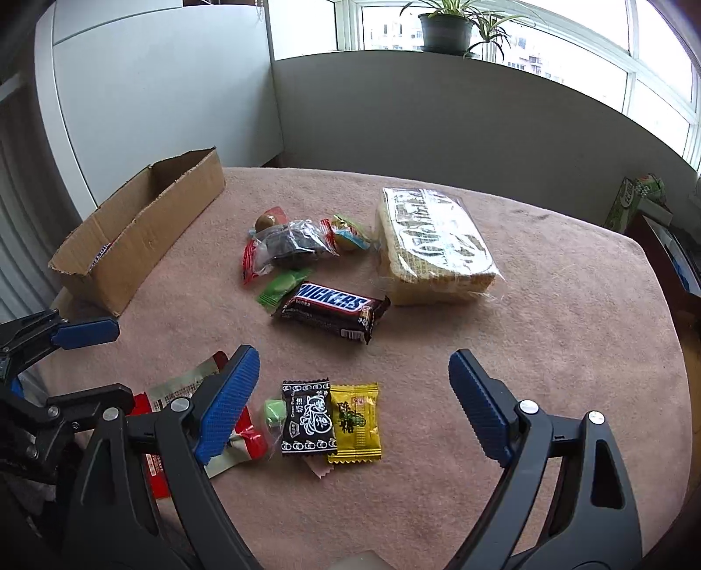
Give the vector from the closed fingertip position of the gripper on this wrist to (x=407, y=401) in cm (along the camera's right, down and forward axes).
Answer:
(3.1, 3.6, 1.4)

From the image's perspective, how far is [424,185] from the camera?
12.48 inches

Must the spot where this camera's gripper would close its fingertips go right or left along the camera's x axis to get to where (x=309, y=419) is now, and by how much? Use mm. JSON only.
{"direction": "left", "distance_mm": 23}

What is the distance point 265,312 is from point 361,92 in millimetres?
681

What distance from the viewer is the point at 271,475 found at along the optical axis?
11.3 cm

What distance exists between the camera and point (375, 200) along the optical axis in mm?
297

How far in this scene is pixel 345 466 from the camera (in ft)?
0.387

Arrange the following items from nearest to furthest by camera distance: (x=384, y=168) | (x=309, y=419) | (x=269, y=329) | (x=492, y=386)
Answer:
(x=492, y=386) → (x=309, y=419) → (x=269, y=329) → (x=384, y=168)

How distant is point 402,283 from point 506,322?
0.287 ft

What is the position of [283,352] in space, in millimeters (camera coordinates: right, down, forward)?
(-45, 50, 171)

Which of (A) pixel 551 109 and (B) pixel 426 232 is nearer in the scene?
(B) pixel 426 232

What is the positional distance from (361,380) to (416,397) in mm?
35

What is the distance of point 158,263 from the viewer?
0.243 meters

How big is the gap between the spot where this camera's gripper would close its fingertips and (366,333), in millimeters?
36

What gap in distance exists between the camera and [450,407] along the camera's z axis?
138mm

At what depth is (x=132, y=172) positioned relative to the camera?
1.144 ft

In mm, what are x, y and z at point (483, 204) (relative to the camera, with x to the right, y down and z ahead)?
(155, -86, 285)

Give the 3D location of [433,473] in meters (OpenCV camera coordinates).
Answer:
(0.043, 0.104, 0.111)

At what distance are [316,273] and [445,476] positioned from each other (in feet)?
0.580

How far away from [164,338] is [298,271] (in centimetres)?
12.9

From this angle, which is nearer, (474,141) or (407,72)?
(407,72)

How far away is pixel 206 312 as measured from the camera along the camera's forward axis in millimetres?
196

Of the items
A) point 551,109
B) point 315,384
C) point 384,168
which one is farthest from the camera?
point 384,168

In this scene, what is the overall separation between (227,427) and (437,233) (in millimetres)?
182

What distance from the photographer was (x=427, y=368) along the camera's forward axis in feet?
0.516

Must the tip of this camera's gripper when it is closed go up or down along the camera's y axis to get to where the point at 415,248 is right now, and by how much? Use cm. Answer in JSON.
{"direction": "up", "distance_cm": 5.7}

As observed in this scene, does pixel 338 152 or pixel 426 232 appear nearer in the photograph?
pixel 426 232
